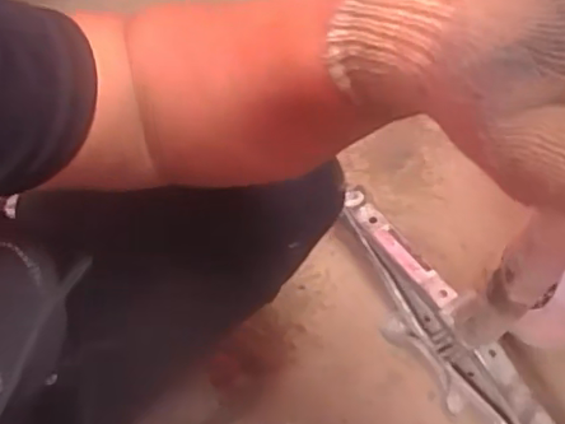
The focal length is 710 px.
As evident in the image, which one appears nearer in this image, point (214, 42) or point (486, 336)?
point (214, 42)

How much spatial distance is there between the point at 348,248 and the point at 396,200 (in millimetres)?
100

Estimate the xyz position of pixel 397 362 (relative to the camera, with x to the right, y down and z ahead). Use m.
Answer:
(0.146, 0.190, 0.883)

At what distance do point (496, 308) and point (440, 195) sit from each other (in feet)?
1.236

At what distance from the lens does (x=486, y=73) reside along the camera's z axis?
17.4 centimetres

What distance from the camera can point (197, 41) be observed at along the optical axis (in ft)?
1.105

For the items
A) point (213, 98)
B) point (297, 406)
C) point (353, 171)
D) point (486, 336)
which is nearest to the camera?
point (213, 98)

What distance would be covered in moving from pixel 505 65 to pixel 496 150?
0.071ft

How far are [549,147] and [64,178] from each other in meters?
0.270

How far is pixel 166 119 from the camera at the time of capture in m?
0.356

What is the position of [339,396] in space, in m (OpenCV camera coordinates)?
(0.070, 0.226, 0.865)

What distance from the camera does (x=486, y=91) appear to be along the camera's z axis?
17.6 cm

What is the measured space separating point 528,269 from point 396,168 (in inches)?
17.70

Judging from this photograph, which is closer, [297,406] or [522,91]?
[522,91]

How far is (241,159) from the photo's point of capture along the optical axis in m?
0.343

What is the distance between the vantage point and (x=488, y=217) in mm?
971

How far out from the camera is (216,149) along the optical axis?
0.340 metres

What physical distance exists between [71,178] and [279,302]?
1.844ft

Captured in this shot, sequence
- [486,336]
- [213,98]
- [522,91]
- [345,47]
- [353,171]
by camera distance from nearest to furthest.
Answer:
1. [522,91]
2. [345,47]
3. [213,98]
4. [486,336]
5. [353,171]

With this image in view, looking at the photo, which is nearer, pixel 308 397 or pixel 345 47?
pixel 345 47

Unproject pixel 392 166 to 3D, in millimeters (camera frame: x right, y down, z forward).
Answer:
(157, -65, 1002)

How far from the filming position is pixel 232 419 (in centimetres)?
84.4

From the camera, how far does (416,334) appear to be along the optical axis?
87.1 centimetres
